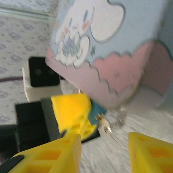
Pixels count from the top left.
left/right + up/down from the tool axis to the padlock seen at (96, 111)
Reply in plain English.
You'd go 0.7 cm left and 0.1 cm up.
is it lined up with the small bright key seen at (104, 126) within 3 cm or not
yes
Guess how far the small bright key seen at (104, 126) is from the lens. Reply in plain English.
Close to 12.5 cm.
